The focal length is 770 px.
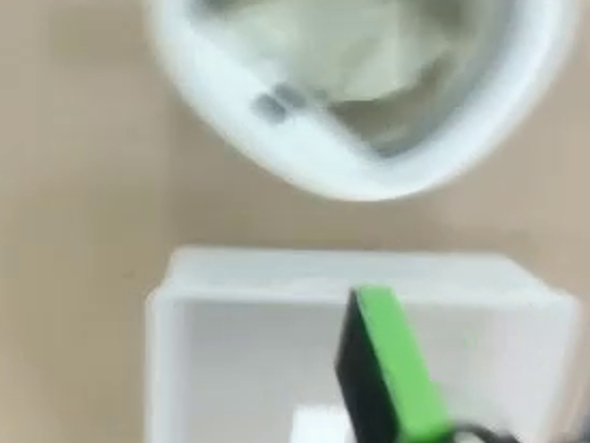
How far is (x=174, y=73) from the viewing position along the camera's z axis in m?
0.387

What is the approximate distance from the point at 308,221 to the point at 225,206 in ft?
0.152

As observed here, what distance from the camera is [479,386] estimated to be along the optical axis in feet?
1.494

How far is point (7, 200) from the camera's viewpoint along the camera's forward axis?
40.2cm

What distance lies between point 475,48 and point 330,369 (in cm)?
22.4

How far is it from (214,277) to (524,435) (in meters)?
0.190

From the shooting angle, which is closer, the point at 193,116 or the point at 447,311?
the point at 193,116

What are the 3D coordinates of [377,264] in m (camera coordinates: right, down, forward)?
(0.044, 0.023, 0.410)

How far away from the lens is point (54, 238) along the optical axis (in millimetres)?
414

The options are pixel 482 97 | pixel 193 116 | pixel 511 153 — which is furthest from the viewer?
pixel 511 153

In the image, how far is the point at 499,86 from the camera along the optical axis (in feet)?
0.910

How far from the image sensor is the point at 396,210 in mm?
429

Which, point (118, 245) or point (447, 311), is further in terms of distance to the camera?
point (447, 311)

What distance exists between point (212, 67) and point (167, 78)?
13.7 centimetres

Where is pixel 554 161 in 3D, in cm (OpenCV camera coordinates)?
(15.0, -3.1, 43.0)

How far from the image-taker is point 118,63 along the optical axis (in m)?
0.381

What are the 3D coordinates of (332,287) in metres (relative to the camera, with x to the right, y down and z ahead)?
(0.018, 0.031, 0.366)

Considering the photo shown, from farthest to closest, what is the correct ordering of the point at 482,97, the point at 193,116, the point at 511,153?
1. the point at 511,153
2. the point at 193,116
3. the point at 482,97

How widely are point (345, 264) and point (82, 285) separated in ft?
0.483

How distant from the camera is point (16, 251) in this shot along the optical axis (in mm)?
414

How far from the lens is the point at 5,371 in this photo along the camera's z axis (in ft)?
1.451

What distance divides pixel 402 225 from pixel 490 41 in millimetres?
150

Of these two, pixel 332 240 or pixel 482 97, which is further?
pixel 332 240
